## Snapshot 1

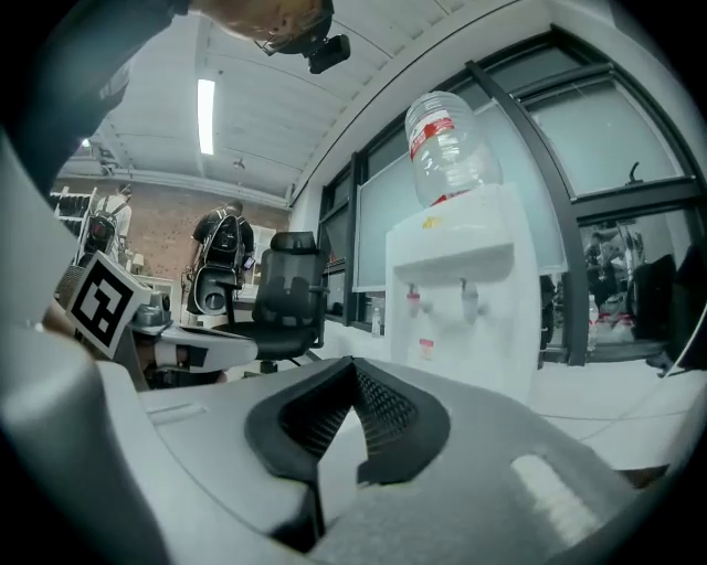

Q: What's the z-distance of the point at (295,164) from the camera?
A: The point at (295,164) is at a depth of 238.2 centimeters.
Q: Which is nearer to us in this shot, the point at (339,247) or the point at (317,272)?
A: Of the point at (339,247) and the point at (317,272), the lower depth value goes to the point at (317,272).
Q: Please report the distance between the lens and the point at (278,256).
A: Looking through the camera, the point at (278,256) is about 116.4 centimeters away.
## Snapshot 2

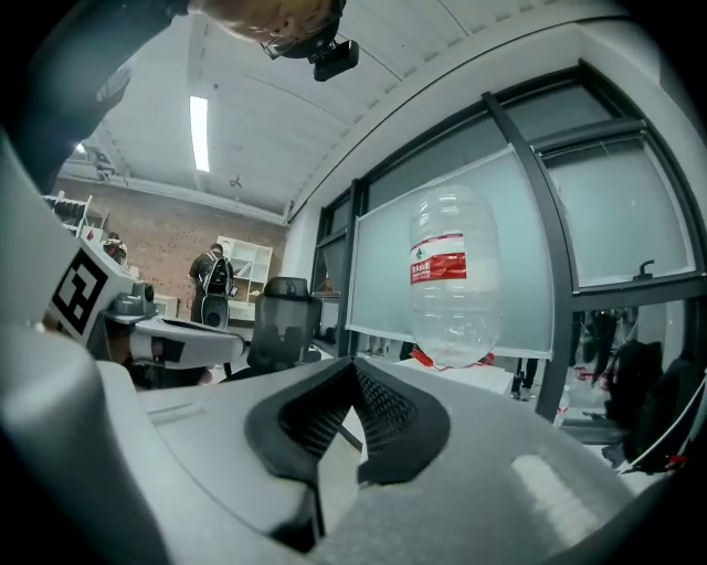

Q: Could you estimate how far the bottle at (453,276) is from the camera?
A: The distance between the lens and the bottle at (453,276) is 30.8 centimeters.
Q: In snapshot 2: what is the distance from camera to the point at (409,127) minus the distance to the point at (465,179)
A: How much farther the point at (409,127) is than the point at (465,179) from the camera: 24.6 centimeters.
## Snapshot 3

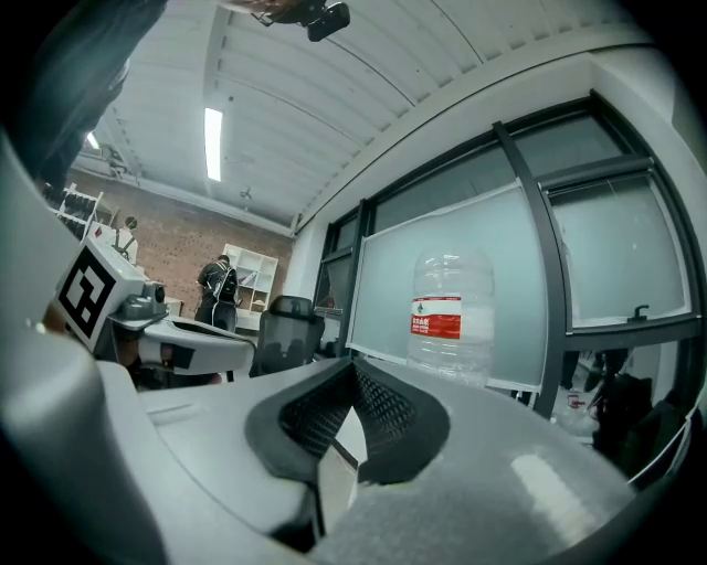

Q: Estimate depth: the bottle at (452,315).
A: The bottle at (452,315) has a depth from the camera of 34.3 centimeters.
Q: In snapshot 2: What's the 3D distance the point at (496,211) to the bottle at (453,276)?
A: The Euclidean distance from the point at (496,211) to the bottle at (453,276) measures 84.7 centimeters.
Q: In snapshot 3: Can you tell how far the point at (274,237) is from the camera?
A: Along the camera's viewing axis, the point at (274,237) is 315.0 centimeters out.
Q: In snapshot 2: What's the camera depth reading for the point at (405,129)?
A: The point at (405,129) lies at roughly 118.8 centimeters from the camera.
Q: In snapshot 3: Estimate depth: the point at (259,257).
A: Measured from the camera, the point at (259,257) is 278.7 centimeters away.
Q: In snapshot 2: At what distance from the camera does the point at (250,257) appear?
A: From the lens, the point at (250,257) is about 264.7 centimeters away.
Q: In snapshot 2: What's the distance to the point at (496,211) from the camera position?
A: The depth of the point at (496,211) is 75.1 centimeters.
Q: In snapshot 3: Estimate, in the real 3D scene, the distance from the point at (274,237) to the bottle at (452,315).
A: distance from the point at (274,237) to the bottle at (452,315) is roughly 347.3 centimeters
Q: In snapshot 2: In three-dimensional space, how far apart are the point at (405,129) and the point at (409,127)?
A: A string stretched from the point at (405,129) to the point at (409,127) would measure 3.7 centimeters.
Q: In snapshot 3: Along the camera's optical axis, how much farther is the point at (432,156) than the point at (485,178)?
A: Depth-wise, the point at (432,156) exceeds the point at (485,178) by 28.5 centimeters.
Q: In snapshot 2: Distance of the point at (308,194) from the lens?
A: The point at (308,194) appears at a camera distance of 237.2 centimeters.
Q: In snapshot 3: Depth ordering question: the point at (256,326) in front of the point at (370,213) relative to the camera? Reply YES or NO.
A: NO
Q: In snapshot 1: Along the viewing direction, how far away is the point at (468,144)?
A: From where the picture was taken, the point at (468,144) is about 27.5 centimeters away.
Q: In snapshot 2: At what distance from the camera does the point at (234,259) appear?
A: The camera sees the point at (234,259) at a depth of 249.2 centimeters.
